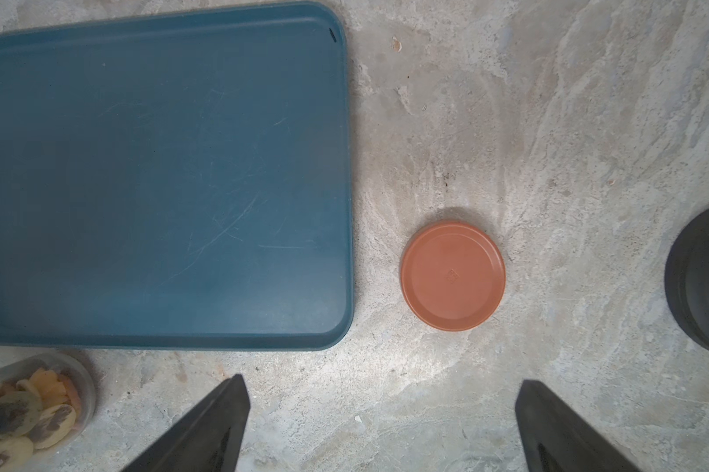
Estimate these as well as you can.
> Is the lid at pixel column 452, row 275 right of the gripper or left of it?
Right for the lid at pixel column 452, row 275.
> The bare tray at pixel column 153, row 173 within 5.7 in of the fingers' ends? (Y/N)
N.
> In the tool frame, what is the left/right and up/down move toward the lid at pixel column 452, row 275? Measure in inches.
Move the gripper 2.2 in to the right and 2.0 in down.
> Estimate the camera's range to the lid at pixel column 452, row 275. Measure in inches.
Depth: 9.2 in.
